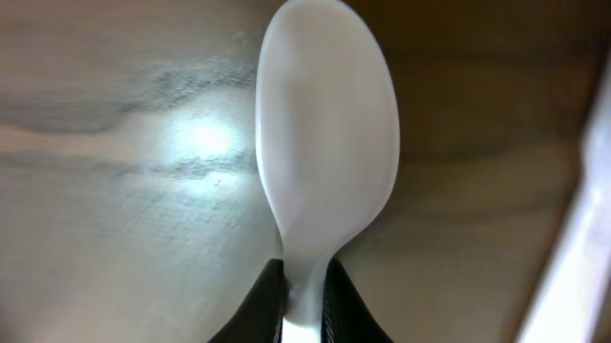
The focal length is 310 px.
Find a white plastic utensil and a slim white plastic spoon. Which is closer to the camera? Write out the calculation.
White plastic utensil: pixel (327, 117), depth ≈ 7.3 cm
Slim white plastic spoon: pixel (563, 315), depth ≈ 10.6 cm
Comparison: 7.3 < 10.6
Answer: white plastic utensil
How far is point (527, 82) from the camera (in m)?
0.068
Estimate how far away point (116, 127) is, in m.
0.082
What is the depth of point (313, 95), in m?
0.071
